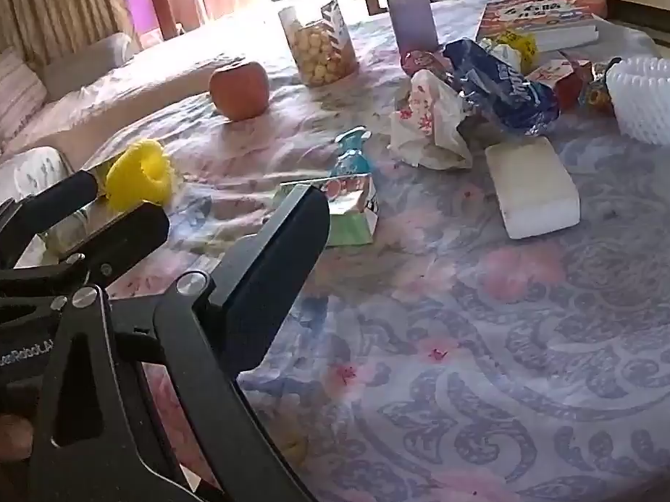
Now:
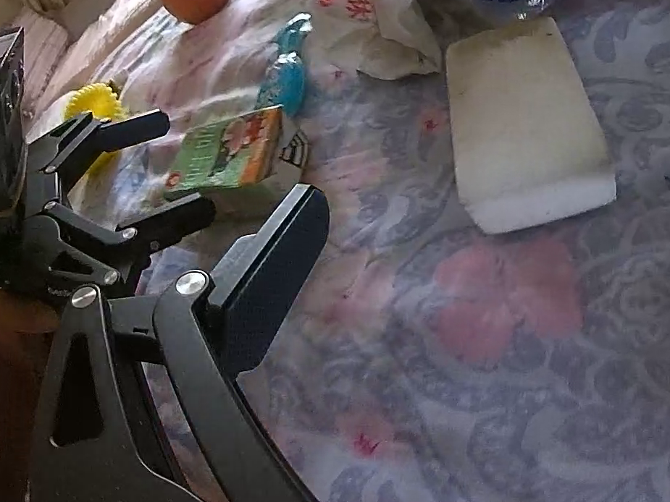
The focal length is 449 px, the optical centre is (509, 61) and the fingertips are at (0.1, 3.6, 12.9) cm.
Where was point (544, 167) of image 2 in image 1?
[544, 201]
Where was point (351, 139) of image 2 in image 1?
[412, 202]
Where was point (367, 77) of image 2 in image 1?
[423, 168]
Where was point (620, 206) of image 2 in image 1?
[581, 226]
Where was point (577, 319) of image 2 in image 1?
[562, 274]
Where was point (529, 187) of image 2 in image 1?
[537, 209]
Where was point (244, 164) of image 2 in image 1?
[348, 203]
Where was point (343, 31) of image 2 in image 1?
[405, 139]
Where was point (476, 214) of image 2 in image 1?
[509, 221]
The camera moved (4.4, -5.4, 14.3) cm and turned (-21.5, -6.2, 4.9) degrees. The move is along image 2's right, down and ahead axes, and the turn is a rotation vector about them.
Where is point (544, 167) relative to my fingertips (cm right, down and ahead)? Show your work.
In image 1: (544, 201)
Lens distortion: small
Without the rotation = (544, 201) rotated by (21.5, 6.2, -4.9) degrees = (596, 24)
Shift in y = 24 - 167 = -143 px
Pixels from centre = 24 - 61 = -37 px
Depth = (focal length × move down - pixels from centre × move ahead) / shift = (449 × (-5.4) - (-37) × 14.3) / (-143) = (-2424.6 - (-529.1)) / (-143) = -1895.5 / (-143) = 13.3 cm
Right of the camera = (x - centre x) × depth / focal length = (544 - 509) × 13.3 / 449 = 1.0 cm
Down from the camera = (y - centre y) × depth / focal length = (167 - 61) × 13.3 / 449 = 3.1 cm
Offset = (right, down, depth) - fingertips = (1.0, 3.1, 13.3) - (0.1, 3.6, 12.9) = (0.9, -0.5, 0.4) cm
Between the fingers? yes
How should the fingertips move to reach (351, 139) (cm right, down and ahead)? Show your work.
In image 1: (412, 202)
Lens distortion: small
Without the rotation = (412, 202) rotated by (21.5, 6.2, -4.9) degrees = (470, 34)
Shift in x = 470 - 351 = 119 px
Pixels from centre = 470 - 509 = -39 px
Depth = (focal length × move right - pixels from centre × move ahead) / shift = (449 × 4.4 - (-39) × 14.3) / 119 = (1975.6 - (-557.7)) / 119 = 2533.3 / 119 = 21.3 cm
Right of the camera ≈ -7.9 cm
Down from the camera ≈ 3.9 cm
Offset = (right, down, depth) - fingertips = (-7.9, 3.9, 21.3) - (0.1, 3.6, 12.9) = (-8.0, 0.3, 8.4) cm
Between the fingers? no
